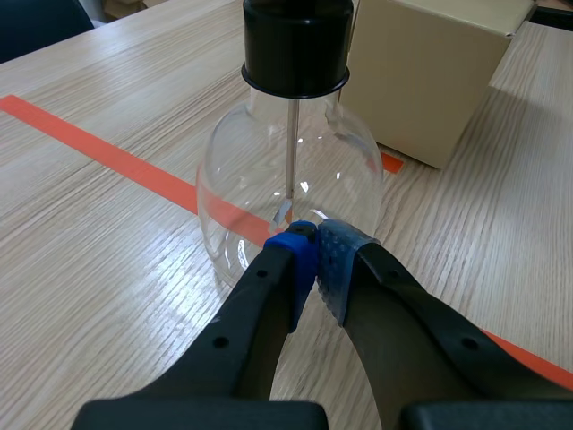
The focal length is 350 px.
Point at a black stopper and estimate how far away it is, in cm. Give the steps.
Location: (297, 39)
Edges: (245, 49), (348, 49)
Size in the image = 348 − 245 = 103 px
Actual size ≈ 3.4 cm
Distance = focal length × actual size / size in the image = 350 × 3.4 / 103 = 11.6 cm
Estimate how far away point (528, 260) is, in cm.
22.0
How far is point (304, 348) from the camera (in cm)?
17.7
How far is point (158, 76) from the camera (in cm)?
34.1
